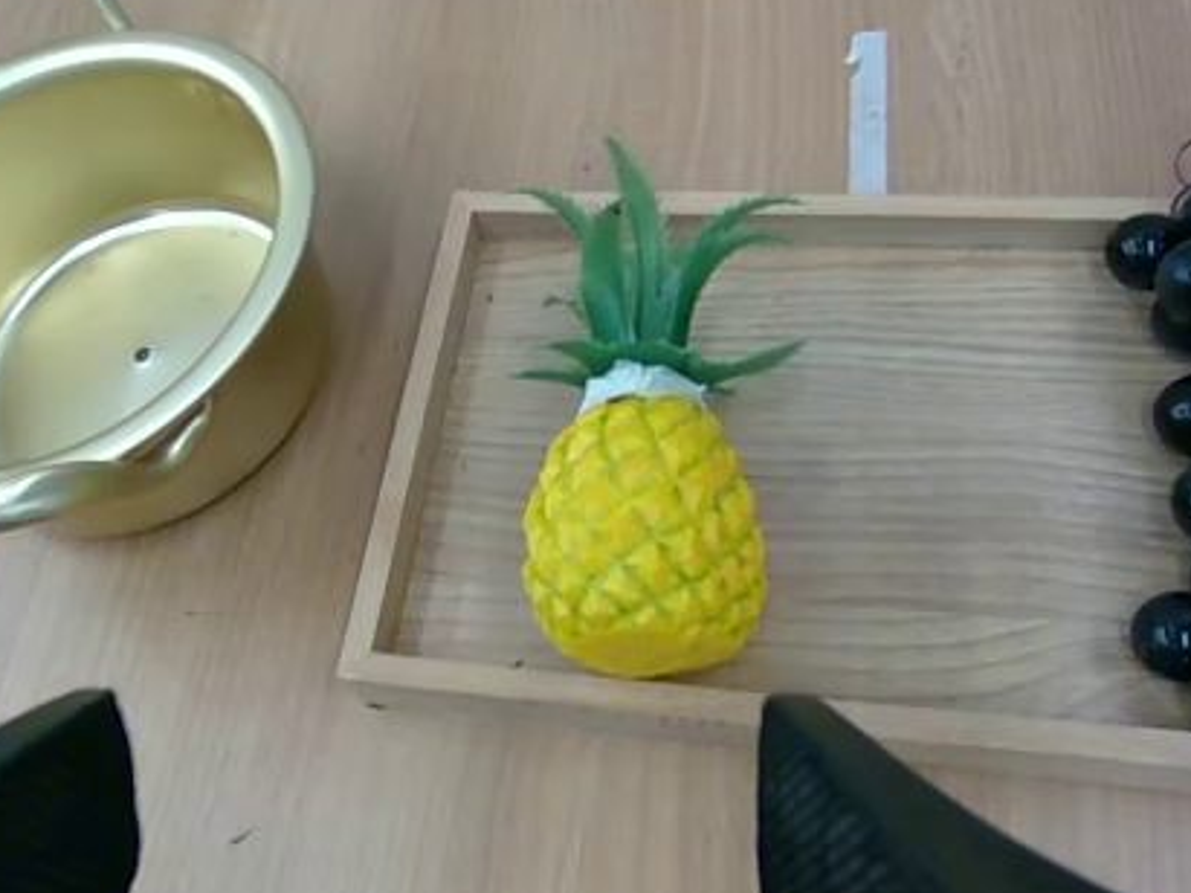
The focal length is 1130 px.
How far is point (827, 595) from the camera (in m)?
0.30
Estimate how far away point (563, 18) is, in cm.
42.4
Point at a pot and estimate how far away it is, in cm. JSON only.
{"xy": [50, 308], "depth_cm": 39.2}
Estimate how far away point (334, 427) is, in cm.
35.8
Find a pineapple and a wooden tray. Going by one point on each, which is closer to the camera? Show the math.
Pineapple: at (641, 534), depth ≈ 25.0 cm
Wooden tray: at (957, 468), depth ≈ 30.6 cm
Comparison: 25.0 < 30.6
Closer: pineapple
